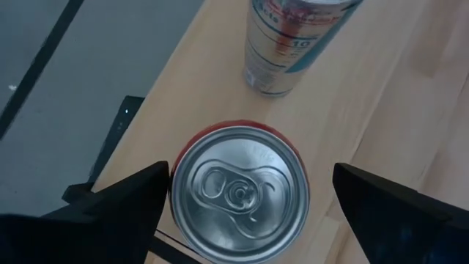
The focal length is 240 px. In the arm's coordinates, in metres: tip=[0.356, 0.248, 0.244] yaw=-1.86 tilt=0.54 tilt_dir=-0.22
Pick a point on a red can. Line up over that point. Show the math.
Red can: at (238, 194)
Going straight down, the gripper lands at: (258, 175)
Offset right in the image ≈ -0.009 m
Offset up in the image ≈ -0.008 m
Image right, in the arm's axes = (cos(yaw), sin(yaw)) = (cos(-1.86), sin(-1.86)) = (-0.285, -0.958)
Image up, in the arm's axes = (-sin(yaw), cos(yaw)) = (0.958, -0.285)
Move = offset right × image right + offset up × image up = -0.009 × (-0.285, -0.958) + (-0.008) × (0.958, -0.285) = (-0.005, 0.011) m
Target = tip + move = (0.356, 0.248) + (-0.005, 0.011) = (0.351, 0.259) m
Length of the move = √((-0.005)² + 0.011²) = 0.012 m
Already lined up (within 0.02 m)? 0.012 < 0.02, so yes
